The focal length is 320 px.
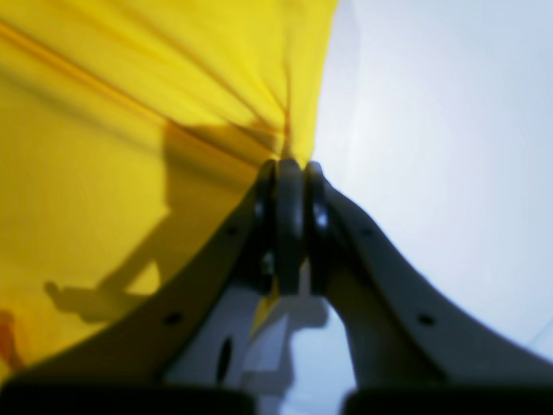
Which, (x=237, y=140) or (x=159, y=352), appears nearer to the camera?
(x=159, y=352)

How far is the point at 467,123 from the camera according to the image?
172mm

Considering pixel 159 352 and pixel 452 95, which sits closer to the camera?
pixel 159 352

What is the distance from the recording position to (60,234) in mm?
159

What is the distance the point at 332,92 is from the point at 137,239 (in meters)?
0.12

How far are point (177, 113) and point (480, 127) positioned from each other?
16.2cm

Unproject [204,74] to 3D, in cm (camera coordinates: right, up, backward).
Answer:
(-3.2, 6.1, -14.7)

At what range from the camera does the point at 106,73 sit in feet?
0.48

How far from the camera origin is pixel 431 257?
18.2 cm

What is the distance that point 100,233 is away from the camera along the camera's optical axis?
6.23 inches

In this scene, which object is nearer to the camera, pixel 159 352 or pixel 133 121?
pixel 159 352

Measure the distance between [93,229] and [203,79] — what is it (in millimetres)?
89

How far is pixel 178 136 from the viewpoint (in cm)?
14.6

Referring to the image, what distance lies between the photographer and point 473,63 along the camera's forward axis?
16.7cm

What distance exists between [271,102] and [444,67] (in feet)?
0.34

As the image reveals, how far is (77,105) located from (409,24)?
0.566 feet

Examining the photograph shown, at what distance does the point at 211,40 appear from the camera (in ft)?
0.48

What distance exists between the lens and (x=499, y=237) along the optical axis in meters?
0.18

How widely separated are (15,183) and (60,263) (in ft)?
0.14

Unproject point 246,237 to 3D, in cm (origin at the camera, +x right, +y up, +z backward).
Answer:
(-0.7, -0.8, -8.2)

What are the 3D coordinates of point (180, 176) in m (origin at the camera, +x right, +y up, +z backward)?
(-0.043, 0.014, -0.148)
